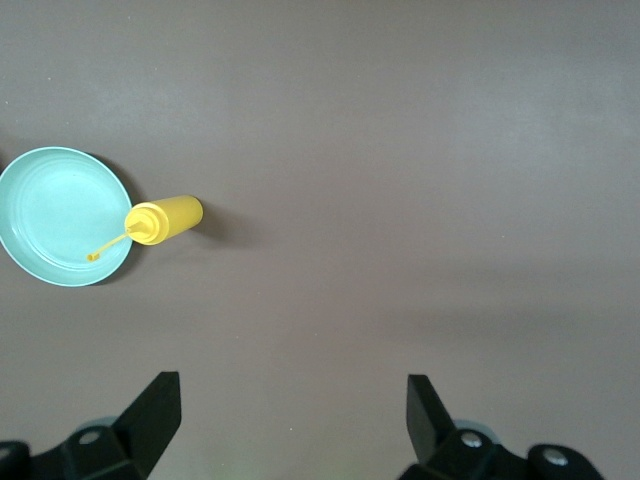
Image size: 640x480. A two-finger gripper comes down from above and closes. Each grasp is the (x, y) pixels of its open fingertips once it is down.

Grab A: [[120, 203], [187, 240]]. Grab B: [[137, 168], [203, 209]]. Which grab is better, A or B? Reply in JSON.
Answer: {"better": "A", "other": "misses"}

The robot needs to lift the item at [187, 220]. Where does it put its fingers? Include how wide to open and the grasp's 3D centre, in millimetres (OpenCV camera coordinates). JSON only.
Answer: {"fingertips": [[141, 194], [163, 250]], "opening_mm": 68, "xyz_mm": [-194, -22, 439]}

